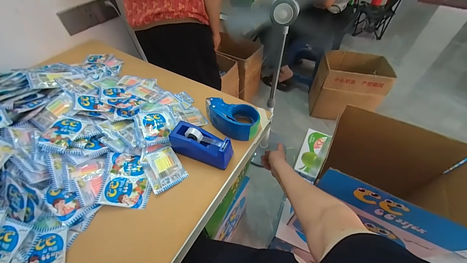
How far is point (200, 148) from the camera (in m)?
0.481
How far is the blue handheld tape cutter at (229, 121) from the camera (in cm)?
57.7
